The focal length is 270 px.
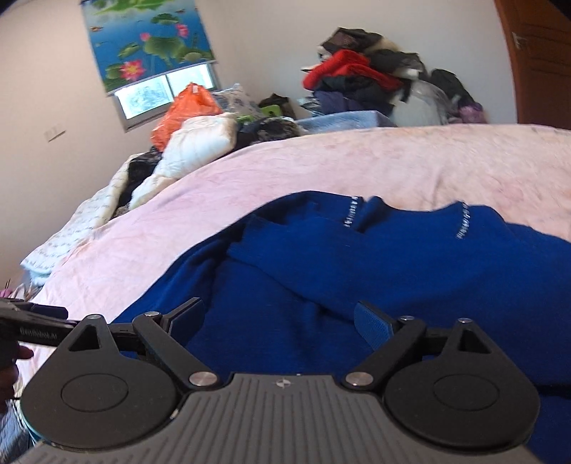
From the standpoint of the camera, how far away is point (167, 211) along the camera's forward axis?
1.956ft

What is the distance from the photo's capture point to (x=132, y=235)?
1.776ft

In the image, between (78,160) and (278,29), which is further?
(278,29)

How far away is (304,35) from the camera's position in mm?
2065

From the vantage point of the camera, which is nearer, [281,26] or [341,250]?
[341,250]

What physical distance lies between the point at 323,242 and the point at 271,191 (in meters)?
0.23

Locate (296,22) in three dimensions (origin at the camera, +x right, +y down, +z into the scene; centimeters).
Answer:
(12.9, -218.3, 200.7)

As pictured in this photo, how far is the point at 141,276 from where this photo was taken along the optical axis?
380 mm

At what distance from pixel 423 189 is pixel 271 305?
0.868ft

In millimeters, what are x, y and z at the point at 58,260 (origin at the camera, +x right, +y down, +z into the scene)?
(-758, 70, 659)

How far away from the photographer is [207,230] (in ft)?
1.42

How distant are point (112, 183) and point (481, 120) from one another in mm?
2421

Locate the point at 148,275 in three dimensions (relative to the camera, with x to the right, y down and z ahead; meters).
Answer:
(-0.207, 0.054, 0.373)

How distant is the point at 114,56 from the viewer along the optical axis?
1585 mm

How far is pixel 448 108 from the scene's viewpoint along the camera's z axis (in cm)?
146.3

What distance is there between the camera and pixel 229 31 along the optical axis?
7.676 feet

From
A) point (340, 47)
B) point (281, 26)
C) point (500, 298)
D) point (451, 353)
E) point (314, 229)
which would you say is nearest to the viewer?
point (451, 353)

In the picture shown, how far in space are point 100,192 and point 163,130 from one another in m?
0.48

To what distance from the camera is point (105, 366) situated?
2.06 inches

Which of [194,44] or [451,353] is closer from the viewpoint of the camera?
[451,353]

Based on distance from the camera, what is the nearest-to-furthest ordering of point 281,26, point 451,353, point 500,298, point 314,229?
point 451,353
point 500,298
point 314,229
point 281,26

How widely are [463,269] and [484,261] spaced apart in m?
0.02

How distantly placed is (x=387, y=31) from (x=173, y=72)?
202.1 cm
